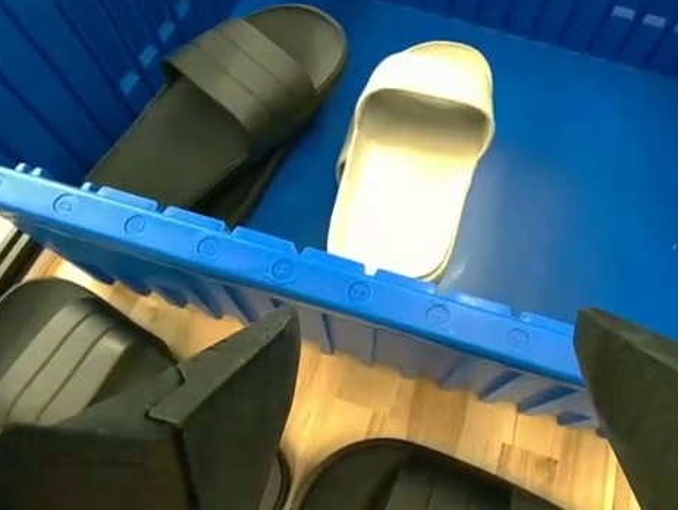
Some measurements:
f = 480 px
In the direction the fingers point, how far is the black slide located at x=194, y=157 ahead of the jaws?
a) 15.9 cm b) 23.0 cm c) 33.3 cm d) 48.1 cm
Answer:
b
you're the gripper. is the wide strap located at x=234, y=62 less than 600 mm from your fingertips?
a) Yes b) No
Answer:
a
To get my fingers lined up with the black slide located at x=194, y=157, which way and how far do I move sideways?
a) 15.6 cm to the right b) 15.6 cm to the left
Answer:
b
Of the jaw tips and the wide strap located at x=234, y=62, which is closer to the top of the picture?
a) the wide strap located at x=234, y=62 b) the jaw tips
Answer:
a
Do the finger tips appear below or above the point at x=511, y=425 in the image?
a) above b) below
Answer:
a
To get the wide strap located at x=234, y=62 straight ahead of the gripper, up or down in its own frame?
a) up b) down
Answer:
a
